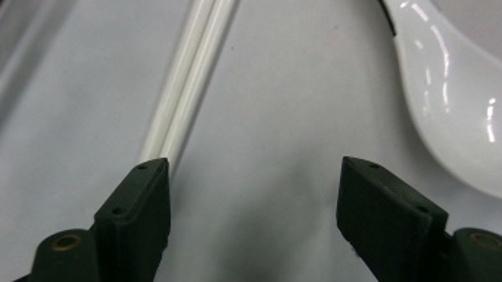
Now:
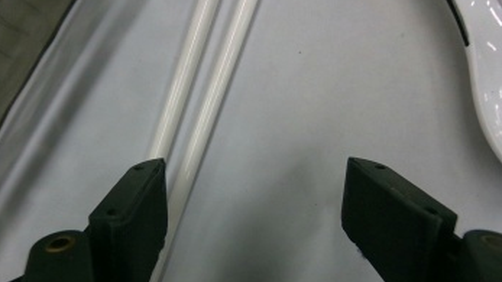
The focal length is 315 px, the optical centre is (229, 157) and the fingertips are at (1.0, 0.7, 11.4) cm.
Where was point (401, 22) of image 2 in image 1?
[334, 14]
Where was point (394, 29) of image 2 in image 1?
[327, 22]
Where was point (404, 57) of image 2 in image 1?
[338, 49]
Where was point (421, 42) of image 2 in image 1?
[354, 33]
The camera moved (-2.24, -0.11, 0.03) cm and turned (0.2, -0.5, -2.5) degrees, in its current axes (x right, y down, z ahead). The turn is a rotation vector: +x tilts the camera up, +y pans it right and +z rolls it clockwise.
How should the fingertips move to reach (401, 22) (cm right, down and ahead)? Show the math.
In image 1: (334, 14)
Lens distortion: small
With the camera's turn undone = (334, 14) rotated by (-0.2, 0.5, 2.5) degrees = (343, 20)
Parallax in x = 343 - 401 = -58 px
Pixels from centre = 343 - 229 = 114 px
Depth = (focal length × move right - pixels from centre × move ahead) / parallax = (315 × (-2.24) - 114 × 0.03) / (-58) = (-705.6 - 3.42) / (-58) = -709.02 / (-58) = 12.2 cm
Right of the camera = (x - centre x) × depth / focal length = (401 - 229) × 12.2 / 315 = 6.7 cm
Down from the camera = (y - centre y) × depth / focal length = (22 - 157) × 12.2 / 315 = -5.2 cm
Offset = (right, down, depth) - fingertips = (6.7, -5.2, 12.2) - (1.0, 0.7, 11.4) = (5.7, -5.9, 0.8) cm
Between the fingers? no
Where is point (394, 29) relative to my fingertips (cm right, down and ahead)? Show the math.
In image 1: (327, 22)
Lens distortion: small
With the camera's turn undone = (327, 22) rotated by (-0.2, 0.5, 2.5) degrees = (336, 27)
Parallax in x = 336 - 394 = -58 px
Pixels from centre = 336 - 229 = 107 px
Depth = (focal length × move right - pixels from centre × move ahead) / parallax = (315 × (-2.24) - 107 × 0.03) / (-58) = (-705.6 - 3.21) / (-58) = -708.81 / (-58) = 12.2 cm
Right of the camera = (x - centre x) × depth / focal length = (394 - 229) × 12.2 / 315 = 6.4 cm
Down from the camera = (y - centre y) × depth / focal length = (29 - 157) × 12.2 / 315 = -5.0 cm
Offset = (right, down, depth) - fingertips = (6.4, -5.0, 12.2) - (1.0, 0.7, 11.4) = (5.4, -5.7, 0.8) cm
Between the fingers? no
